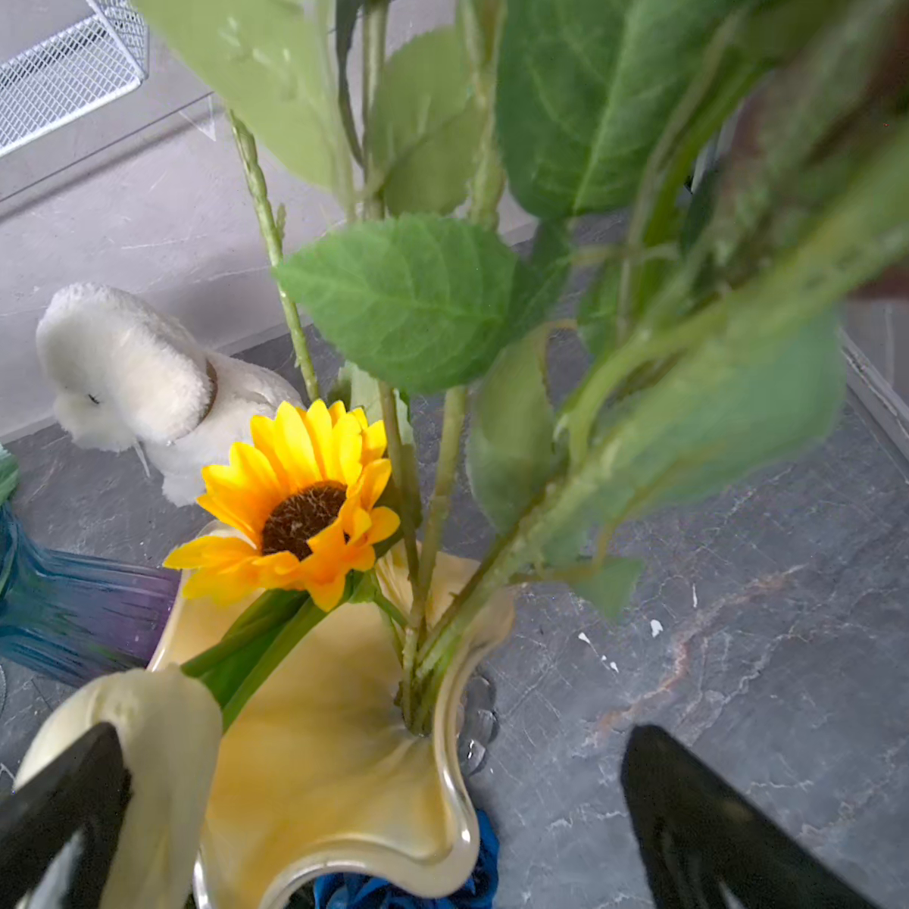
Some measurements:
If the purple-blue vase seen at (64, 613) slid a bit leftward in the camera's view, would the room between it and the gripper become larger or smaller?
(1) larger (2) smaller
(1) larger
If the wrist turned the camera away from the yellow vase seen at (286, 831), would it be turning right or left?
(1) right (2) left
(1) right
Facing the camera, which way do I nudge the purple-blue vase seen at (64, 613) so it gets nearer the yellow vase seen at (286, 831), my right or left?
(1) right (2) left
(2) left
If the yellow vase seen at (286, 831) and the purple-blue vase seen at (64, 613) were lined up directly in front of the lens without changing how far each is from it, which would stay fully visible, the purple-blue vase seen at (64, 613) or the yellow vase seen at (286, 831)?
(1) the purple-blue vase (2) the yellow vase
(2) the yellow vase
